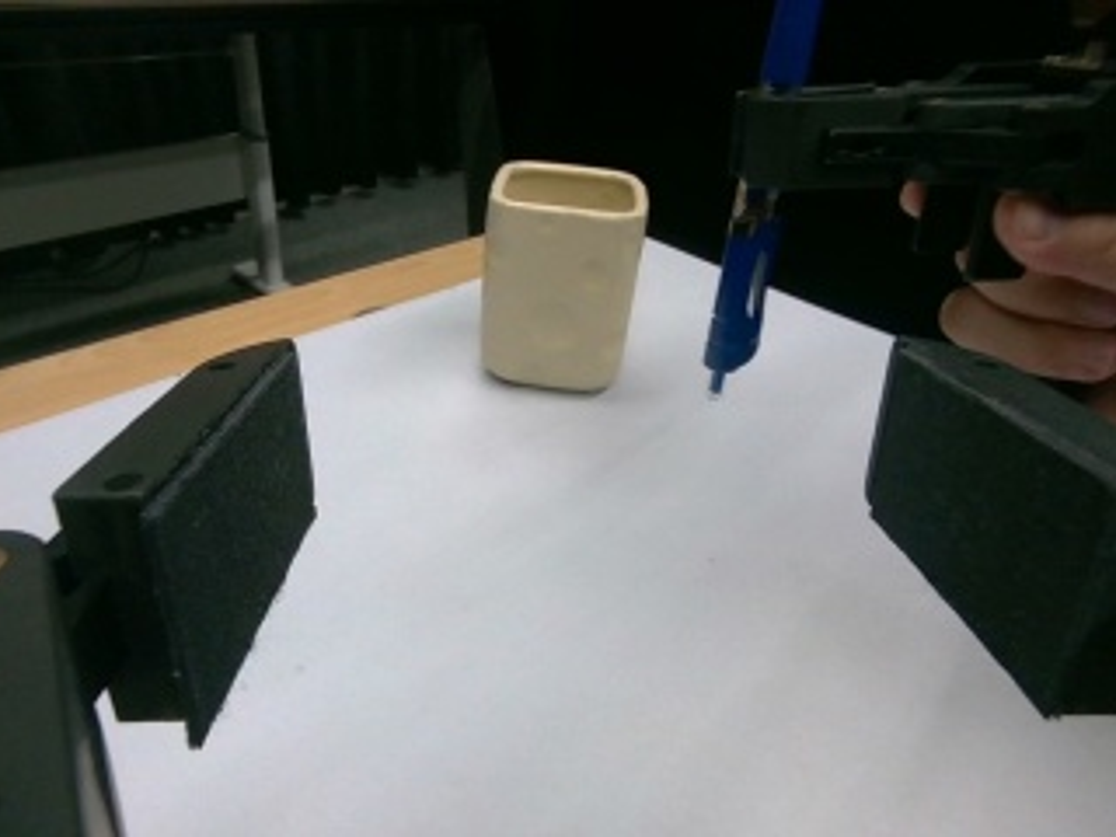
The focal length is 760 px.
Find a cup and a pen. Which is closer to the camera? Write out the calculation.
Cup: at (566, 210), depth ≈ 37.0 cm
Pen: at (755, 224), depth ≈ 21.9 cm
Depths: 21.9 < 37.0
Closer to the camera: pen
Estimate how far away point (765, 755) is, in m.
0.253
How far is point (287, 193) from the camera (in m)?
2.271
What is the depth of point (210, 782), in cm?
23.4
